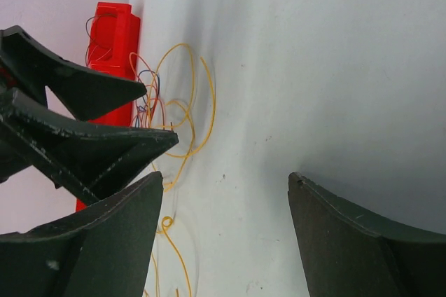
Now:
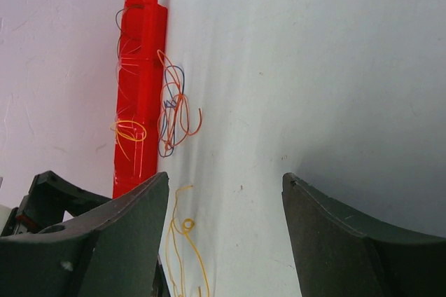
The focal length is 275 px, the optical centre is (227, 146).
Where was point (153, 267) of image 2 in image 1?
on the gripper
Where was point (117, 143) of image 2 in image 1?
hidden
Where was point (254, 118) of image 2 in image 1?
[236, 108]
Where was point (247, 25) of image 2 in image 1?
[227, 25]
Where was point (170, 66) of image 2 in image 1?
[143, 72]
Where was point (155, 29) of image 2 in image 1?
[127, 37]
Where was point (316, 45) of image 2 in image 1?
[296, 35]
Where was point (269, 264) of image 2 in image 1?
[256, 244]
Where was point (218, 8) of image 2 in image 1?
[197, 12]
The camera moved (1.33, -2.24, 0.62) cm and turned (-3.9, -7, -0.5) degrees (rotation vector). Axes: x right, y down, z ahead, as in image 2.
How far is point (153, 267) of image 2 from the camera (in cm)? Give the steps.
Same point in image 1: it moves with the camera, so can't triangulate
Depth by eye ≈ 11.9 cm
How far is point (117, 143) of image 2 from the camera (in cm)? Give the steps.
Same point in image 1: hidden, so can't triangulate
Depth by eye ≈ 63.7 cm
